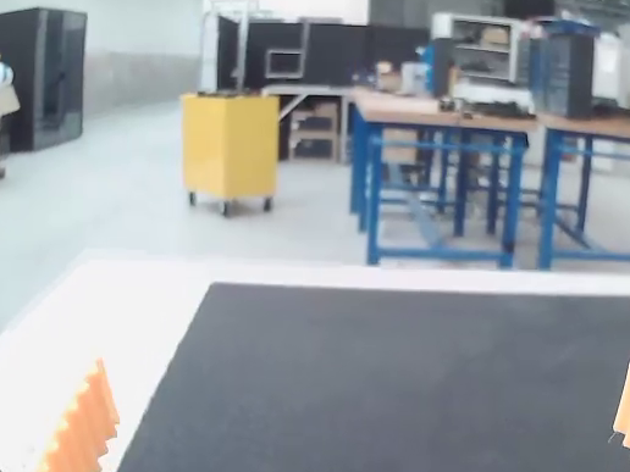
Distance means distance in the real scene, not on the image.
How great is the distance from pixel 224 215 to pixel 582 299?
11.350 ft

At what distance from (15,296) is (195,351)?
7.627 ft

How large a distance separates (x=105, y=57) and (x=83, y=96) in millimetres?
602

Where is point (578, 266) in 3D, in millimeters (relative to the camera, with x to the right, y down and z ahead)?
(1337, 149, 3233)

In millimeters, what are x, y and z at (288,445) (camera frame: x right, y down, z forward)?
(-25, 185, 572)

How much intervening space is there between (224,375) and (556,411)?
352 millimetres

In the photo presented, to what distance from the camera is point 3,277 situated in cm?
297.4

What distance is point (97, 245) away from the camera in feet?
11.624

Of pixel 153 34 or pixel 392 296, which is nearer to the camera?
pixel 392 296

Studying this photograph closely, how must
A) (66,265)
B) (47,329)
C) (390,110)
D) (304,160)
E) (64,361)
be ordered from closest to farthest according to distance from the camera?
1. (64,361)
2. (47,329)
3. (390,110)
4. (66,265)
5. (304,160)

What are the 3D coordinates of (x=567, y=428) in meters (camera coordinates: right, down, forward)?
(0.244, 0.188, 0.598)

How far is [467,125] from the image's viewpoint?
2692mm

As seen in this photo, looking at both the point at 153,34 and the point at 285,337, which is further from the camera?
the point at 153,34

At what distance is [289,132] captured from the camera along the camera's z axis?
6424 millimetres

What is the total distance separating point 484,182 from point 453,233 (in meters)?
0.646

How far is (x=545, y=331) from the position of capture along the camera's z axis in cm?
85.3

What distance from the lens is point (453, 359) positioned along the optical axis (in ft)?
2.504

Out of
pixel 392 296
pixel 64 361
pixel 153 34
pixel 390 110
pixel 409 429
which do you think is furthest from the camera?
pixel 153 34

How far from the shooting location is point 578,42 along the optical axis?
2548 mm

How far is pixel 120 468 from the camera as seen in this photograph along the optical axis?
516 millimetres

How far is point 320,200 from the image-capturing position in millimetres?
4808

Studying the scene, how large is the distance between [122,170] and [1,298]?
3.313 metres

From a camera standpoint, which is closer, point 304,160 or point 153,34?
point 304,160
